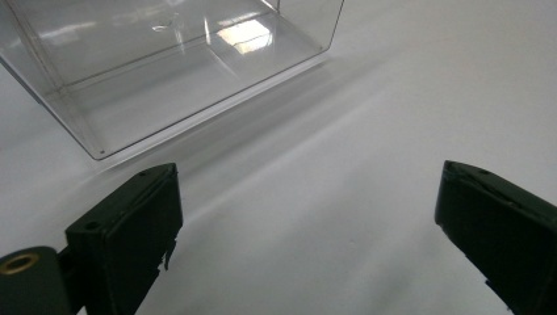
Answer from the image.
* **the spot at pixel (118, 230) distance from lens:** 0.061 m
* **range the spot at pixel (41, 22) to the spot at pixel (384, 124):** 0.220 m
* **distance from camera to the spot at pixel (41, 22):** 0.179 m
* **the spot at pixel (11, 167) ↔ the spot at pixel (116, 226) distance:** 0.106 m
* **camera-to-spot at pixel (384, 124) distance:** 0.156 m
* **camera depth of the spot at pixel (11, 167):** 0.125 m
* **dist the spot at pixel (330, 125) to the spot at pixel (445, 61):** 0.106 m
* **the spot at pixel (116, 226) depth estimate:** 0.060 m
